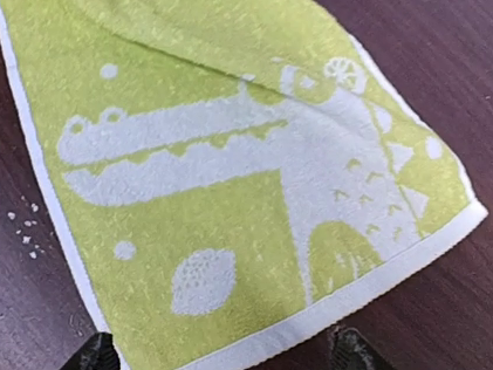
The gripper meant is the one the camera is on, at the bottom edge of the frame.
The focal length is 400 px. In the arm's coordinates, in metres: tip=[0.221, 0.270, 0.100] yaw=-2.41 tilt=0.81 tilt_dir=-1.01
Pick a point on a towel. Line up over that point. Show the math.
Towel: at (244, 184)
Spot straight below the gripper: (193, 326)
Error right in the image ≈ 0.026 m
Error up in the image ≈ 0.072 m
Image right, in the arm's axes = (cos(yaw), sin(yaw)) = (cos(-2.41), sin(-2.41)) = (-0.744, -0.668)
Image up, in the arm's axes = (-sin(yaw), cos(yaw)) = (0.668, -0.744)
Move = error right × image right + error up × image up = 0.026 × (-0.744, -0.668) + 0.072 × (0.668, -0.744) = (0.029, -0.071) m
New position = tip + move = (0.221, 0.270) + (0.029, -0.071) = (0.250, 0.199) m
Length of the move = √(0.029² + (-0.071)²) = 0.077 m
Lined up already (within 0.02 m)? 0.077 ≥ 0.02, so no
